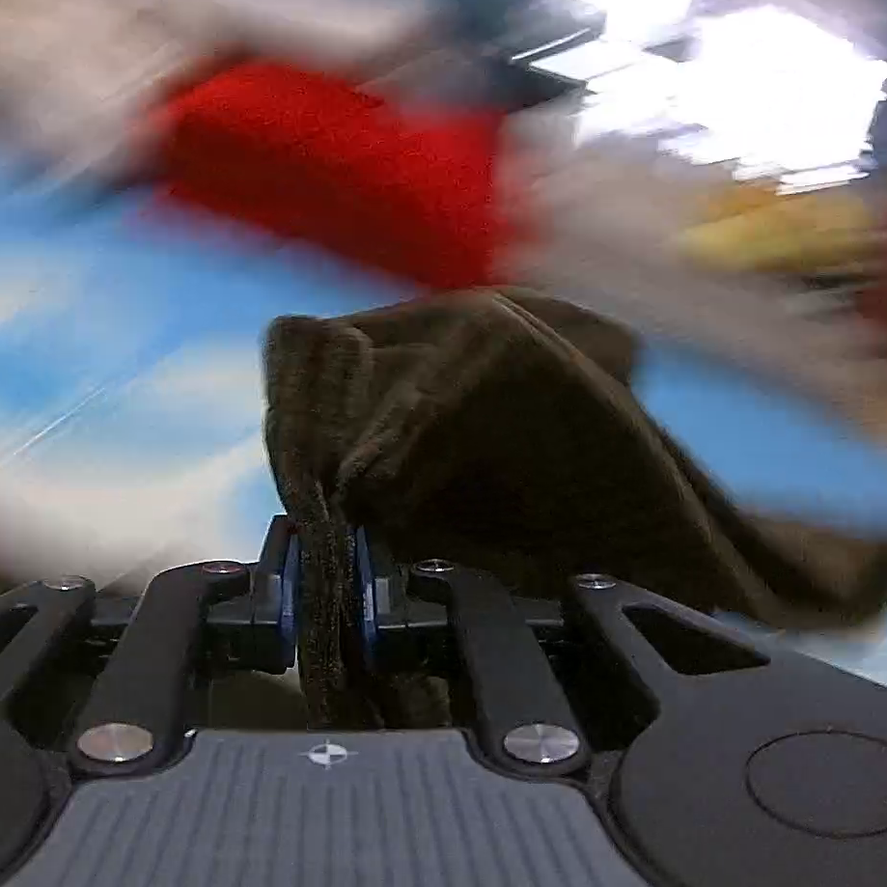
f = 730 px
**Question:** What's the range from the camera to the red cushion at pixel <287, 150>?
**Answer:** The red cushion at pixel <287, 150> sits 1117 mm from the camera.

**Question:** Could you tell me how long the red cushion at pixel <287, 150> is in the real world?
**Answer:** The longest visible dimension of the red cushion at pixel <287, 150> is 585 mm.

